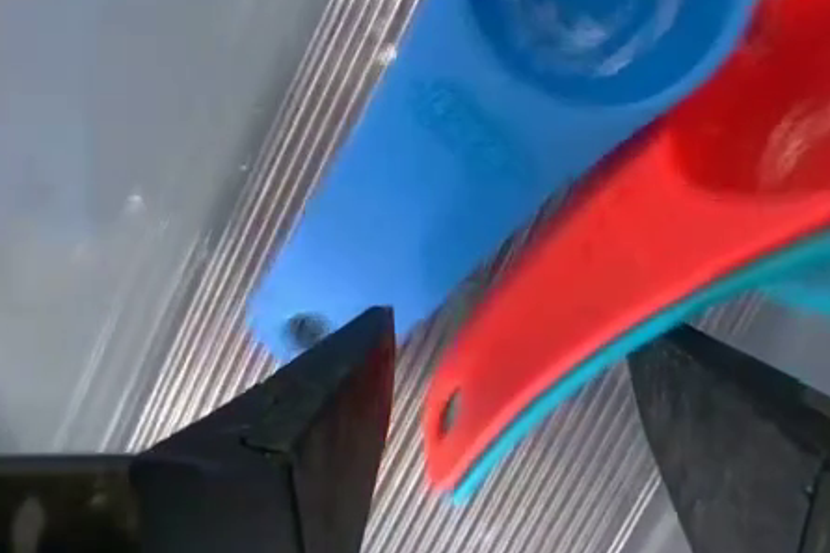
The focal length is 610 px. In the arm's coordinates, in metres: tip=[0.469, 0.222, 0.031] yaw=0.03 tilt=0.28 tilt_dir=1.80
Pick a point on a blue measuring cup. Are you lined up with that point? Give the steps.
Blue measuring cup: pixel (579, 19)
Going straight down, the gripper lands at: (515, 334)
Offset right in the image ≈ 0.010 m
Offset up in the image ≈ 0.052 m
Image right, in the arm's axes = (cos(yaw), sin(yaw)) = (cos(0.03), sin(0.03)) = (1.000, 0.030)
Image up, in the arm's axes = (-sin(yaw), cos(yaw)) = (-0.030, 1.000)
Move = offset right * image right + offset up * image up = 0.010 * (1.000, 0.030) + 0.052 * (-0.030, 1.000) = (0.008, 0.052) m
Goal = tip + move = (0.469, 0.222) + (0.008, 0.052) = (0.477, 0.274) m
Length of the move = sqrt(0.008^2 + 0.052^2) = 0.053 m
Lined up (within 0.02 m)? 0.053 >= 0.02, so no
